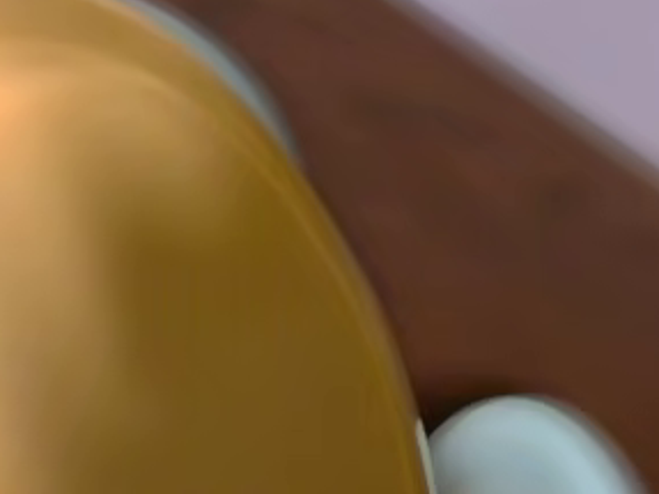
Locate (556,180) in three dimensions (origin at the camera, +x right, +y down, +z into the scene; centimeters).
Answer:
(16.7, -4.9, 53.3)

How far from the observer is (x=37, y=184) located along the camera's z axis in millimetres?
136

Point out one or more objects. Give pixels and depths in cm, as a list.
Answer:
- yellow plate (44,311): 13.8 cm

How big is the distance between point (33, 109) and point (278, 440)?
0.07 metres

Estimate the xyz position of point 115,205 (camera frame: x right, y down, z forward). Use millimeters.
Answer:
(-35, -6, 129)

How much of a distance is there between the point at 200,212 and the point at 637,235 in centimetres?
50.4

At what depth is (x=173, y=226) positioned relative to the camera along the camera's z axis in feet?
0.41

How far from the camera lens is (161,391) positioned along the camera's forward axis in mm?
128

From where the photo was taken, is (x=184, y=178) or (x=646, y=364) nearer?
(x=184, y=178)

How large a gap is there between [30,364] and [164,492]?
0.04 m

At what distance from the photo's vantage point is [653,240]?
1.850ft

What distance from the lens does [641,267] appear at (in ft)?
1.77

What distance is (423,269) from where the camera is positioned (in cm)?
43.2

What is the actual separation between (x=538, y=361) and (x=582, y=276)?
0.287 feet

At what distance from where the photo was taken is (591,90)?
0.52 metres

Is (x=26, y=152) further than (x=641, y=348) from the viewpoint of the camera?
No

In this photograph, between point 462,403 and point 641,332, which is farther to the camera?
point 641,332

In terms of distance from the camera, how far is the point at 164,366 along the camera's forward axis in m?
0.13
